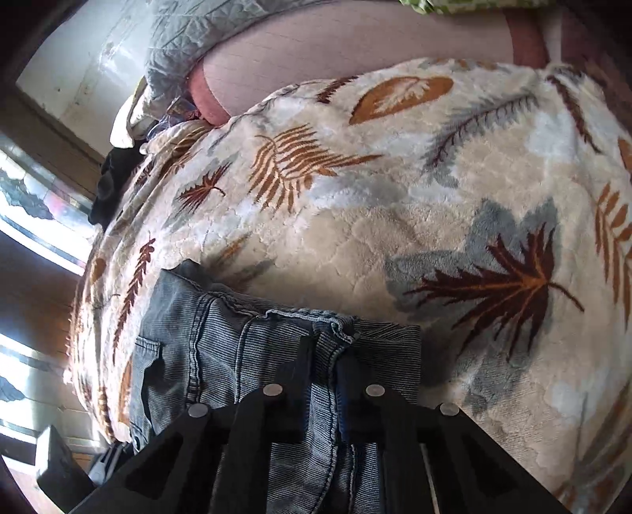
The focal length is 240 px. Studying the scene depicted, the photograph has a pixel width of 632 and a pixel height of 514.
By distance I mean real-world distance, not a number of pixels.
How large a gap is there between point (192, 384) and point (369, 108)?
0.333 meters

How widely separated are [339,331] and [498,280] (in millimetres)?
111

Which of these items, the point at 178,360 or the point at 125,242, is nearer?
the point at 178,360

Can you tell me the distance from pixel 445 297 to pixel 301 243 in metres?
0.115

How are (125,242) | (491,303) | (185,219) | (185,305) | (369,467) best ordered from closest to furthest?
(369,467) → (491,303) → (185,305) → (185,219) → (125,242)

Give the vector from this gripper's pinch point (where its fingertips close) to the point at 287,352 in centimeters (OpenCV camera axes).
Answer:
(-1.8, 0.2, -0.7)

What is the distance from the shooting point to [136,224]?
1.244 feet

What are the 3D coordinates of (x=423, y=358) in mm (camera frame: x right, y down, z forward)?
(63, 48, 133)

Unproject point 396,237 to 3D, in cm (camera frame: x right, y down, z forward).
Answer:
(5.3, -2.8, 16.2)

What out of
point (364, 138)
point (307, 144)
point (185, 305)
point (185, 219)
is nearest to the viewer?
point (185, 305)

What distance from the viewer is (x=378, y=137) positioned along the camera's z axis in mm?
214

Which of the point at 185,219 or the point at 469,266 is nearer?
the point at 469,266

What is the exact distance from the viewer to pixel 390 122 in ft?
0.714

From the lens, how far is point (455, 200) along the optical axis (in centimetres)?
15.8

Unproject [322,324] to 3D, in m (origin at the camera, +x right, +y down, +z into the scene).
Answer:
(0.001, 0.023, 0.122)

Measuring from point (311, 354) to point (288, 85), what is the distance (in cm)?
47.5

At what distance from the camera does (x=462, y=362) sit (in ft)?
0.397

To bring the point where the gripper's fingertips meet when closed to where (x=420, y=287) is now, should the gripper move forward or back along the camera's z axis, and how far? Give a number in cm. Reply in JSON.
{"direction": "forward", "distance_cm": 2.0}

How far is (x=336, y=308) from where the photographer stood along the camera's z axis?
0.166 metres

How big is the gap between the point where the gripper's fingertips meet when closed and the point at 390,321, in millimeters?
48

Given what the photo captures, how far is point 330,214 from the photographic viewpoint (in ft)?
0.575

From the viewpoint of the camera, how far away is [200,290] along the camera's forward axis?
0.562ft

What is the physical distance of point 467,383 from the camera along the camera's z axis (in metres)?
0.115

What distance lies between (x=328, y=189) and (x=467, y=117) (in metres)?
0.180

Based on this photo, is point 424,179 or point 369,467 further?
point 424,179

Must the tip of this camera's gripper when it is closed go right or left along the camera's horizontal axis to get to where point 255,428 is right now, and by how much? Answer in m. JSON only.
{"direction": "left", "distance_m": 0.019}

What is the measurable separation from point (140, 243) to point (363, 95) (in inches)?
17.37
